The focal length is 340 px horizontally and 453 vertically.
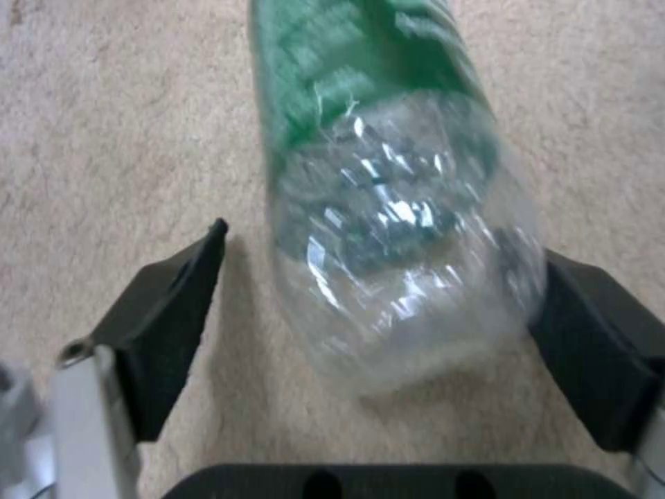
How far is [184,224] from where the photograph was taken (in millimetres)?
138

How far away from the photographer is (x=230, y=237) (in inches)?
5.32
